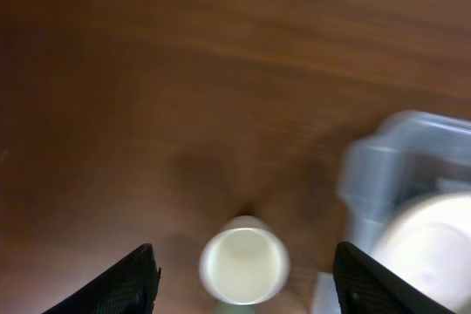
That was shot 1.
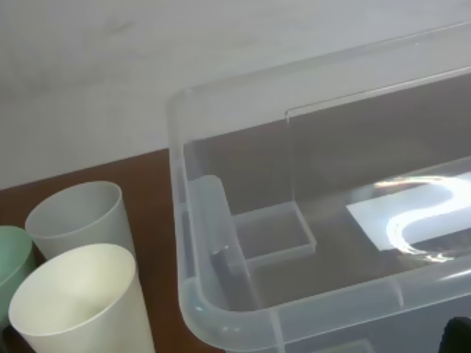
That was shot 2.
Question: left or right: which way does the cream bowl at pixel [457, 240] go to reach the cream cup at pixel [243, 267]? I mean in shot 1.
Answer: left

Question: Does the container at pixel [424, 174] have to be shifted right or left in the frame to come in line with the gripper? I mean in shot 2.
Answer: left

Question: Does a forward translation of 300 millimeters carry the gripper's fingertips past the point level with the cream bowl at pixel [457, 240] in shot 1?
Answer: Yes

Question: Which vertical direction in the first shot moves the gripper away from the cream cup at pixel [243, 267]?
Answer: up

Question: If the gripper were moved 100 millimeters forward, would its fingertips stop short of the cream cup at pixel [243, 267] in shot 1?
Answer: Yes

